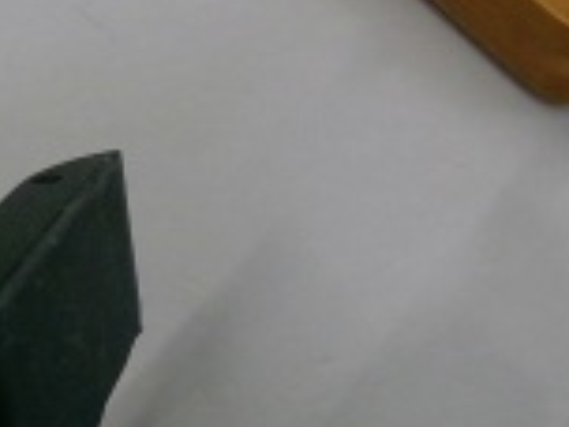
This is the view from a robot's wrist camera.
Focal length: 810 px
### Roughly how far is the point at 233,103 from the point at 555,279 in the actual scene?
~63mm

### closest to cam between the point at 31,264 and the point at 394,9?
the point at 31,264

### Depth reading at the point at 320,50?
~151mm

### Not the pixel distance, the real one: how far is the point at 563,395 from the point at 320,50?
~75mm

### camera distance: the point at 192,144 less than the point at 563,395?
no

